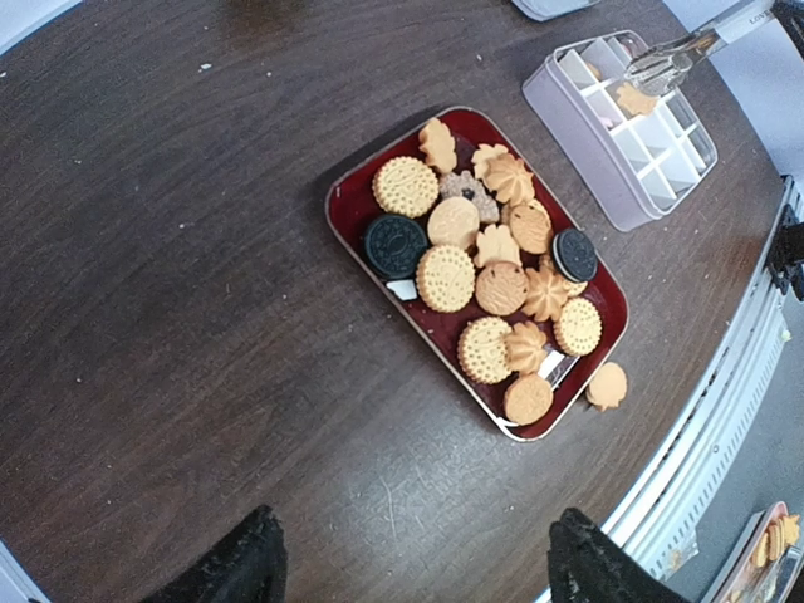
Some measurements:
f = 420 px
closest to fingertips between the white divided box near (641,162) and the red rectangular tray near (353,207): The red rectangular tray
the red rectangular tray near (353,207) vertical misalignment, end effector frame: 3.4 cm up
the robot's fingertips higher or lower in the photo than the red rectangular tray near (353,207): Lower
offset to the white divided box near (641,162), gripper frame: 21.0 cm right; 7.6 cm up; 30.7 cm forward
